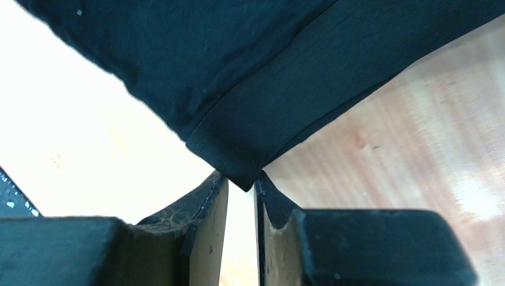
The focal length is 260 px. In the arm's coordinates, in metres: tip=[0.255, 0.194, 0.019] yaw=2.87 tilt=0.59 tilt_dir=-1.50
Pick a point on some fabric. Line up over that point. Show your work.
Fabric: pixel (248, 70)
Where the gripper would land: (240, 171)
Gap right in the picture ≈ 0.006 m
Gap up in the picture ≈ 0.058 m
Picture right, in the arm's axes = (cos(yaw), sin(yaw)) = (cos(2.87), sin(2.87)) = (-0.963, 0.268)
Picture up, in the arm's axes = (-sin(yaw), cos(yaw)) = (-0.268, -0.963)
Move = gap right × picture right + gap up × picture up = 0.006 × (-0.963, 0.268) + 0.058 × (-0.268, -0.963) = (-0.021, -0.054) m
Target = tip + move = (0.255, 0.194) + (-0.021, -0.054) = (0.234, 0.140) m
Length of the move = √((-0.021)² + (-0.054)²) = 0.058 m
Lined up to begin with (within 0.02 m)? 0.058 ≥ 0.02, so no
